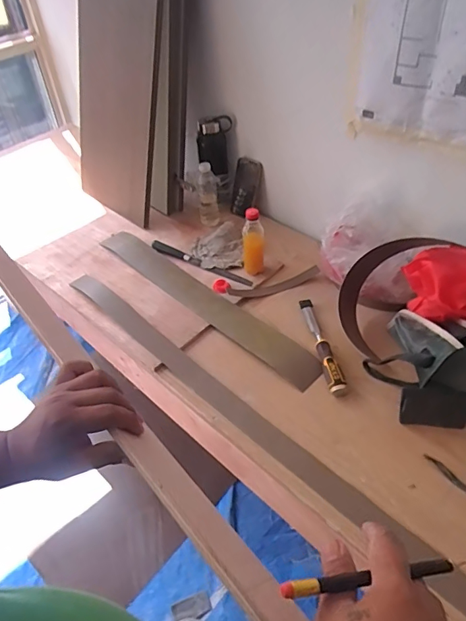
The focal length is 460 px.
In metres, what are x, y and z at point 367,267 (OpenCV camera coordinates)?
(0.303, -0.098, 1.051)

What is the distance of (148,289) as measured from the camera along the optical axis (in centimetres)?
122.1

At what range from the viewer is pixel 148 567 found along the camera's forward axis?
1421 millimetres

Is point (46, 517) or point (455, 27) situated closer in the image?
point (455, 27)

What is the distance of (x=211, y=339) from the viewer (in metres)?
1.08

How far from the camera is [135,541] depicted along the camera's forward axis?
1453mm

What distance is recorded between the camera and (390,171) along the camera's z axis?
1.06 m

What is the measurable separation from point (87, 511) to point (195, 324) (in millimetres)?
829

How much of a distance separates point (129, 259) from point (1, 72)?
4.837 ft

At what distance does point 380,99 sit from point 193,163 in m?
0.64

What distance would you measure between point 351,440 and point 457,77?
0.67 metres

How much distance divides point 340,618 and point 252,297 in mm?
901

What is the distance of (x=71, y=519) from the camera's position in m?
1.50

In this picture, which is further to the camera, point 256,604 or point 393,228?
point 393,228

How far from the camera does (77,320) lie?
3.888ft

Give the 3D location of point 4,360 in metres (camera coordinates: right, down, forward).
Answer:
(-0.985, 0.216, 1.983)

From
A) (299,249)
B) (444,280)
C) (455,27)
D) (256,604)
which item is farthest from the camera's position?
(299,249)

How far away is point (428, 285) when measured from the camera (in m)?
0.91

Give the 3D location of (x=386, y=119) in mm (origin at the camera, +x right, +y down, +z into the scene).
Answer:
(311, -387, 945)

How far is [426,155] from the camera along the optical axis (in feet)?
3.12

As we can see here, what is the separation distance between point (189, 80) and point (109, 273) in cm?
55.9

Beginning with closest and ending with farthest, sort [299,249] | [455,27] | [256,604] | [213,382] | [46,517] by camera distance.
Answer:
[256,604] → [455,27] → [213,382] → [299,249] → [46,517]

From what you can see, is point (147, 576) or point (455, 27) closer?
point (455, 27)
